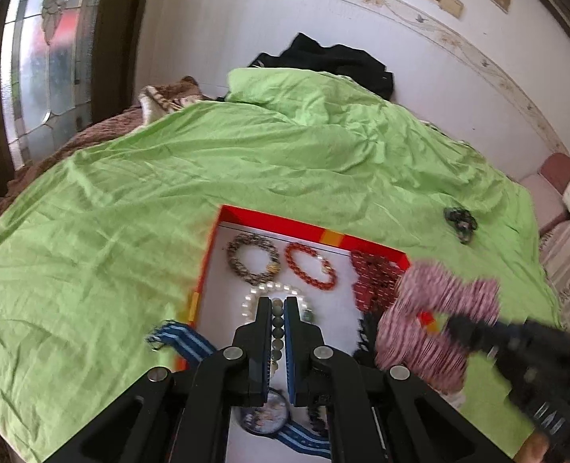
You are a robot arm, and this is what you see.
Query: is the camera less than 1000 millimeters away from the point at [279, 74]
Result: Yes.
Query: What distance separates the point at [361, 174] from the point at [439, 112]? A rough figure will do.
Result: Roughly 549 millimeters.
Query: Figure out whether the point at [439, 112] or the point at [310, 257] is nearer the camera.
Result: The point at [310, 257].
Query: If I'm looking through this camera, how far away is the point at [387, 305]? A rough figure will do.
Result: Roughly 240 millimeters.
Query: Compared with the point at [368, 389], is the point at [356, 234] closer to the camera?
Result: No.
